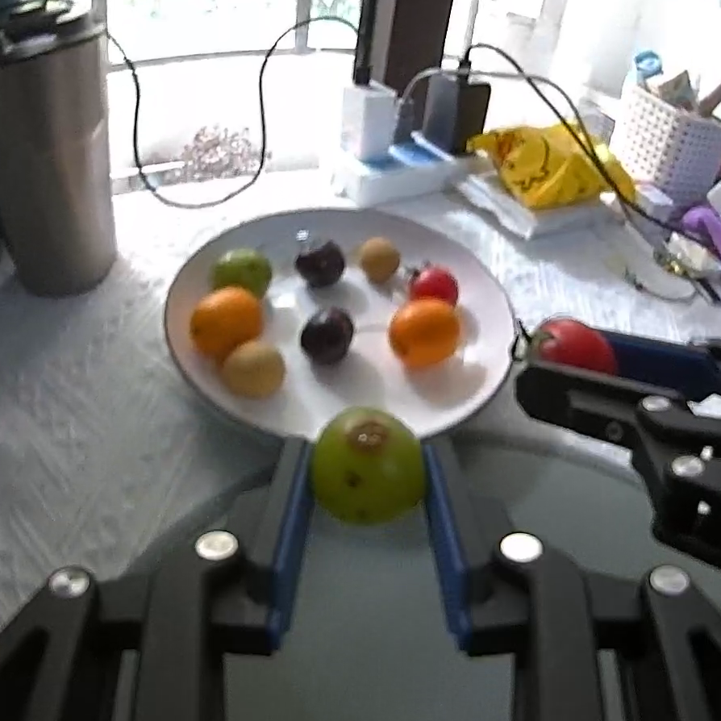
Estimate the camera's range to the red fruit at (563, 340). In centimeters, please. about 14.7 centimeters
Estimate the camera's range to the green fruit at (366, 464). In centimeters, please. about 10.4 centimeters
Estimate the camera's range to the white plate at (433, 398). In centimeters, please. about 23.5 centimeters
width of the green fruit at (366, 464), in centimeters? about 2.6 centimeters
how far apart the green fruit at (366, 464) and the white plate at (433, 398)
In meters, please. about 0.135 meters
